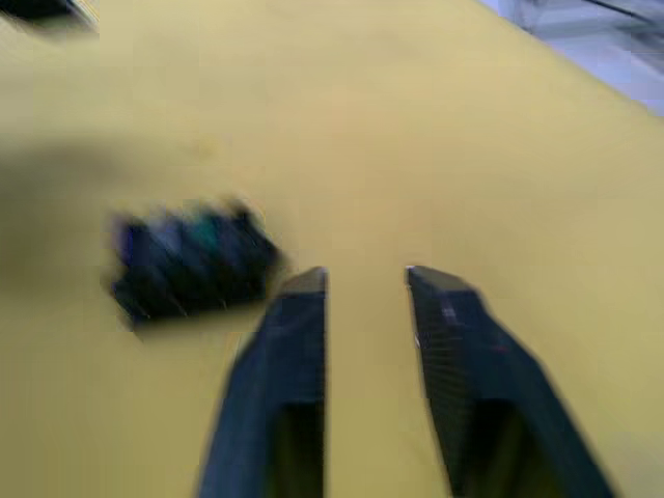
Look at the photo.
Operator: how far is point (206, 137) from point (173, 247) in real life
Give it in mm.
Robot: Just about 127 millimetres.
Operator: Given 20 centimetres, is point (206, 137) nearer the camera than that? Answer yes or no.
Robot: No.
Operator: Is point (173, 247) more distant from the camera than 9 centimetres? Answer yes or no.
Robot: Yes.
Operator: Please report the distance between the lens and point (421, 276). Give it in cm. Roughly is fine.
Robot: Around 9 centimetres.
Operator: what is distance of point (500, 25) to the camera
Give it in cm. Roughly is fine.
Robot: Roughly 40 centimetres.
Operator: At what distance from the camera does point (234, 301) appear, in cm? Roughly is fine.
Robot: Roughly 18 centimetres.
